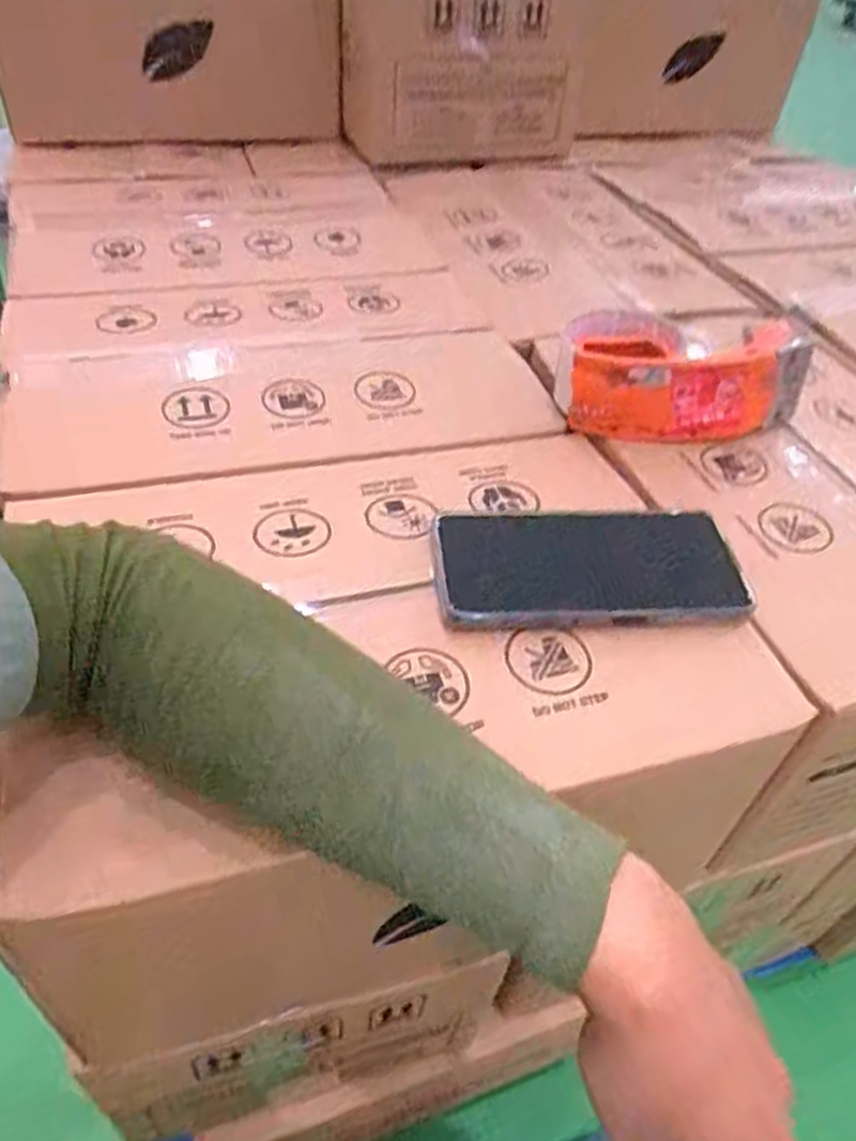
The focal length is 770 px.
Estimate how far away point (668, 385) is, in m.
0.499
